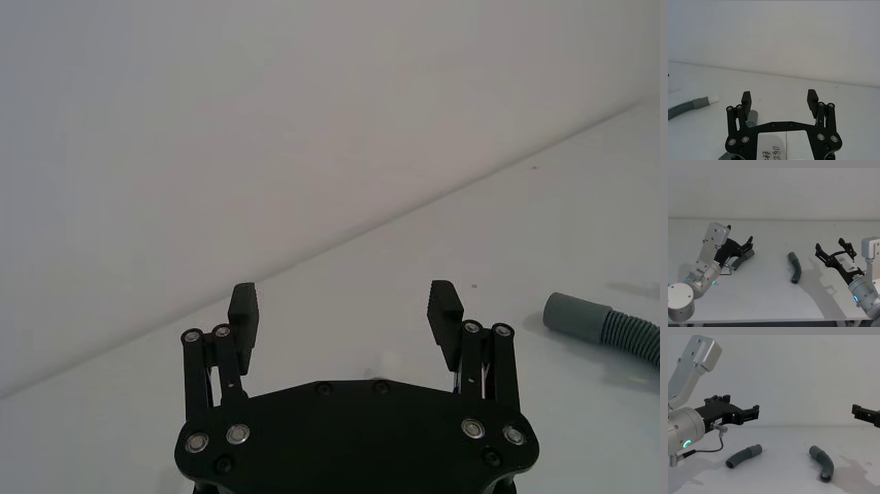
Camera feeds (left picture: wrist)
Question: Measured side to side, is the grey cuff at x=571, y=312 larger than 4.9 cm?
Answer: No.

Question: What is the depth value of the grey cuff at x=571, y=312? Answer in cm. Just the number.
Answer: 28.3

